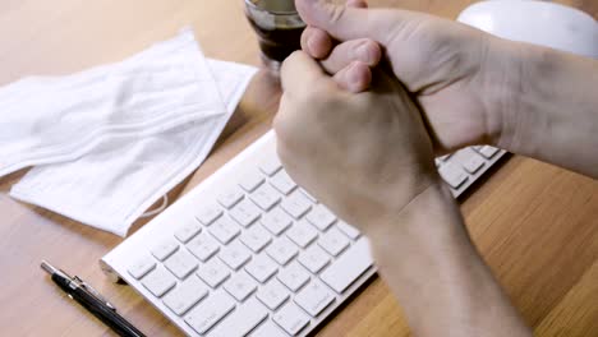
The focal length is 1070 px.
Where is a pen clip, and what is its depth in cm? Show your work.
Location: (93, 292)
Edges: (74, 277), (115, 310)
Apparent size = √((115 − 74)² + (310 − 277)²) = 53 px
Physical size ≈ 3.1 cm
Depth = focal length × physical size ÷ apparent size = 1070 × 3.1 ÷ 53 = 62.6 cm
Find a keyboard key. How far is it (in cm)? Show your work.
Location: (348, 267)
Edges: (329, 285), (368, 244)
Apparent size = √((368 − 329)² + (285 − 244)²) = 57 px
Physical size ≈ 3.4 cm
Depth = focal length × physical size ÷ apparent size = 1070 × 3.4 ÷ 57 = 63.8 cm
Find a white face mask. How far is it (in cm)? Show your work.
Location: (141, 153)
Edges: (59, 212), (253, 69)
Apparent size = √((253 − 59)² + (212 − 69)²) = 241 px
Physical size ≈ 15.8 cm
Depth = focal length × physical size ÷ apparent size = 1070 × 15.8 ÷ 241 = 70.1 cm
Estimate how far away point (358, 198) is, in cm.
60.9
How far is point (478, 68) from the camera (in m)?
0.657
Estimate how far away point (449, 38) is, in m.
0.653
